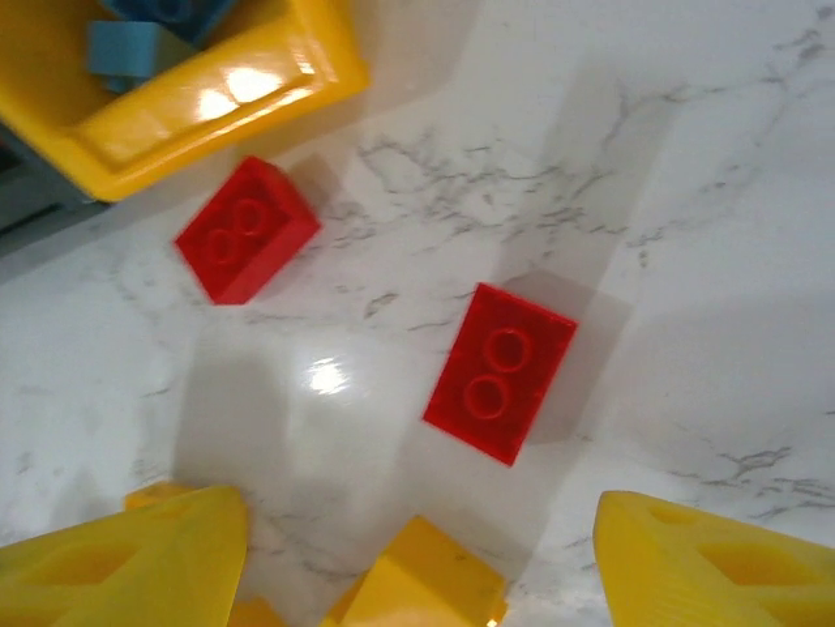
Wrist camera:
<question>Find the distance between the red brick located at (502, 370) and the camera. Measure in metres. Round it. Just the number.</question>
<answer>0.15</answer>
<question>does the gripper need to shift right to line up with the red brick located at (502, 370)</question>
<answer>Yes</answer>
